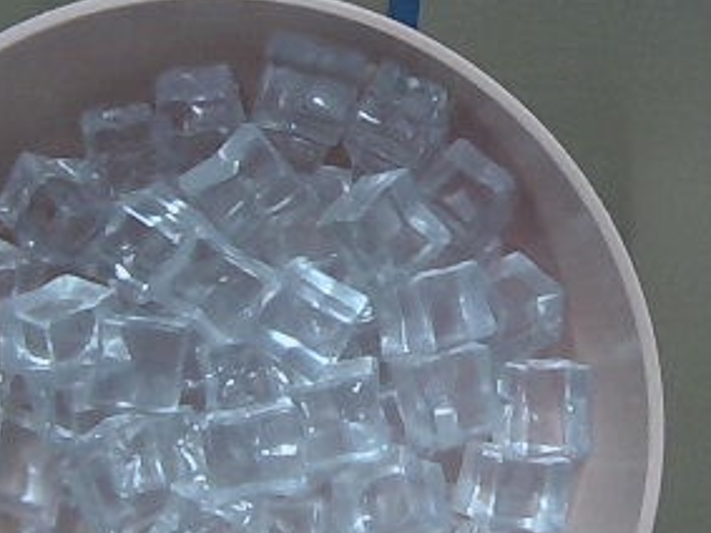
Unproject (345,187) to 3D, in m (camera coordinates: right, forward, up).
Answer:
(-0.002, 0.305, 0.021)

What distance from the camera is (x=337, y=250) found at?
0.30 meters

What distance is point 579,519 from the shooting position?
30.3cm

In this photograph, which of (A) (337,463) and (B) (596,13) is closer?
(A) (337,463)

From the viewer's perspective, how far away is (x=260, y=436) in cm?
31.1

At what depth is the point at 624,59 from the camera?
0.34m

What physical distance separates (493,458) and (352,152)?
90 millimetres

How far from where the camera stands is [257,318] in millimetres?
307

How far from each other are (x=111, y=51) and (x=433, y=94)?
0.08 meters

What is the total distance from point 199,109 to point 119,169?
0.03 meters

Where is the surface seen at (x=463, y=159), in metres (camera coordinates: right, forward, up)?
(0.028, 0.298, 0.028)

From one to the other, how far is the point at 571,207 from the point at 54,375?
141 mm

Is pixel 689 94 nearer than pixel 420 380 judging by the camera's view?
No

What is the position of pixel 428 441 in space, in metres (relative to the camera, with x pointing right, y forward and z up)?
(0.020, 0.313, -0.047)

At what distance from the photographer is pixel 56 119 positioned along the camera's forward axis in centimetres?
31.0

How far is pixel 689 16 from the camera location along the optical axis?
1.124 ft

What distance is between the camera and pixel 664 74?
0.34m

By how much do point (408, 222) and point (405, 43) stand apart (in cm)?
5.7

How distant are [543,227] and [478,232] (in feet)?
0.06

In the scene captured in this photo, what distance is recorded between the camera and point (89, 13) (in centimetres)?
26.3
